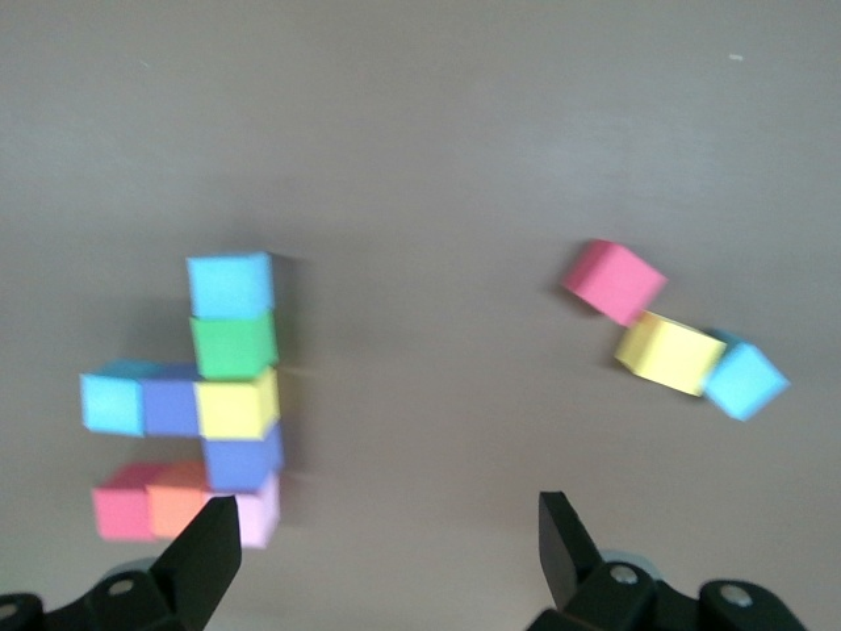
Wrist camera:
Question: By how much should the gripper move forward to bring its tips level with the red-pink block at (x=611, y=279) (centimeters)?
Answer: 32.9 cm

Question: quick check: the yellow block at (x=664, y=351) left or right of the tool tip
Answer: right

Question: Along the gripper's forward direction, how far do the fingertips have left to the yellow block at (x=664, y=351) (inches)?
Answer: 13.2 in

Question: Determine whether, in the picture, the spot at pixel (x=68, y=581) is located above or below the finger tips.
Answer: below

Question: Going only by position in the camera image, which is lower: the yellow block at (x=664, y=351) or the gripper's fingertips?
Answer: the gripper's fingertips

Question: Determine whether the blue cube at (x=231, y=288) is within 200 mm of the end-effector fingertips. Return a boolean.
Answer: false

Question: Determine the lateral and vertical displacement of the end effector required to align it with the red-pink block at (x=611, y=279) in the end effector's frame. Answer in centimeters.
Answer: right 19.4 cm, up 5.8 cm

